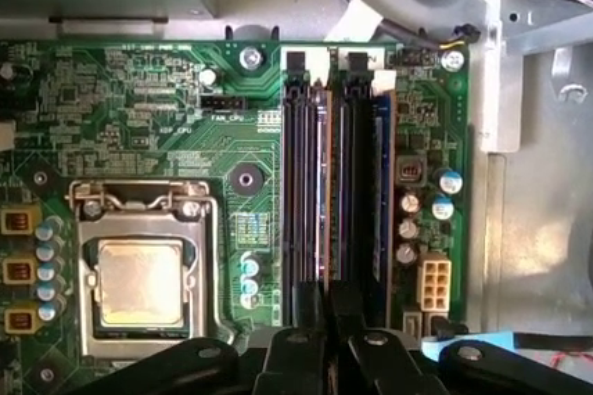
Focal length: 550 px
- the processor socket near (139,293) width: 3.0 centimetres
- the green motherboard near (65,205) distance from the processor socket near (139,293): 4.2 centimetres
